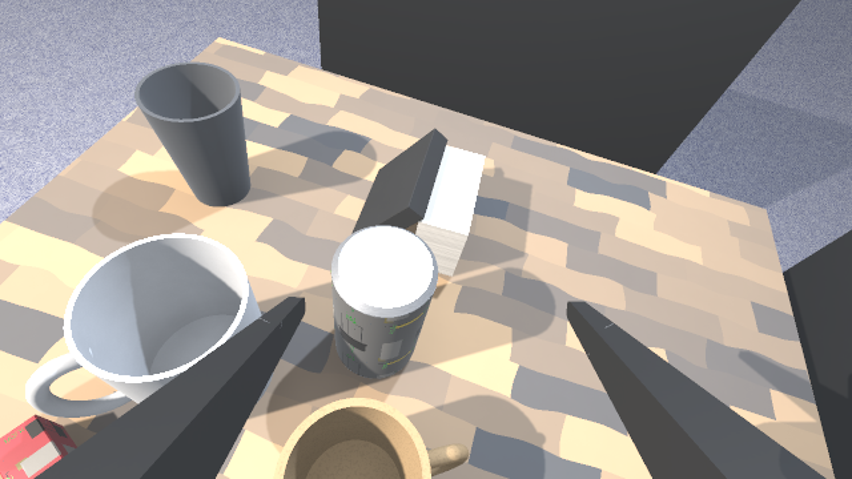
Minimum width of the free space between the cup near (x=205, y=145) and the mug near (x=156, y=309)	103 mm
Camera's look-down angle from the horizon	54 deg
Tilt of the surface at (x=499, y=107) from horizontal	90 deg
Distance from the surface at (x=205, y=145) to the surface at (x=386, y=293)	208 mm
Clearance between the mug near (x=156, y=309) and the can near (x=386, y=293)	47 mm
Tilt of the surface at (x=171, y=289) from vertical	0 deg
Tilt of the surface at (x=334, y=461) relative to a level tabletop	0 deg
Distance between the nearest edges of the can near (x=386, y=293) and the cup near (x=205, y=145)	152 mm
